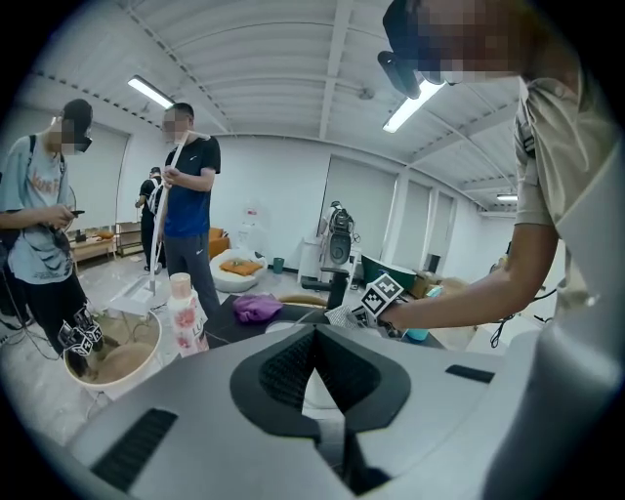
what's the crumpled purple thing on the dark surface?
Looks like a cloth or bag
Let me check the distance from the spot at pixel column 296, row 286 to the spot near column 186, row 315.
Just about 8 ft.
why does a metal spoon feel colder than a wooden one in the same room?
Metal conducts heat away from your hand faster than wood does.
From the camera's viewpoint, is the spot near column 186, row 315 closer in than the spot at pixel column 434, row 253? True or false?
true
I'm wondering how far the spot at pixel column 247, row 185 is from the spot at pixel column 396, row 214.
About 10 ft.
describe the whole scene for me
A fisheye view of a bright white room with strip lights and a ribbed ceiling, where several people are standing around. One person on the right reaches in toward a cluttered table, with a black-and-white patterned cube by their hand. A dark gripper part fills the foreground, and there's a round tub on the left and seating at the back.
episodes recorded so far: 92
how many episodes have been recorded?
92 episodes
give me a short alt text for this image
Fisheye view of people working around a cluttered table in a white room, with a gripper in the foreground.
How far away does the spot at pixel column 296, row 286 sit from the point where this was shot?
That's 8 ft.
